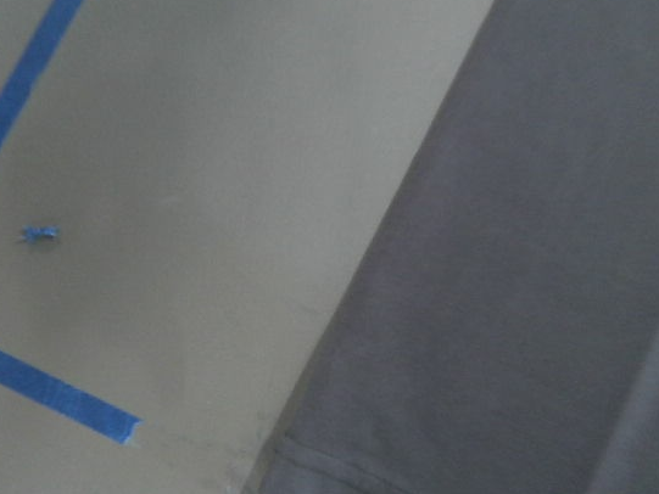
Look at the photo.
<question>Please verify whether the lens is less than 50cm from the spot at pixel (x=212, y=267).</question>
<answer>Yes.</answer>
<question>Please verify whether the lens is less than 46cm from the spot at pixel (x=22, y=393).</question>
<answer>Yes.</answer>
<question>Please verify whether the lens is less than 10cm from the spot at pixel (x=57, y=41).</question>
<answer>No.</answer>
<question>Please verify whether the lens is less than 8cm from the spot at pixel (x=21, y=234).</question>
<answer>No.</answer>
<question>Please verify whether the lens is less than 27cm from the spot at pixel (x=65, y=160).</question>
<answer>Yes.</answer>
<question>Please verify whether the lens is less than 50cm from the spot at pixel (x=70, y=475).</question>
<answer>Yes.</answer>
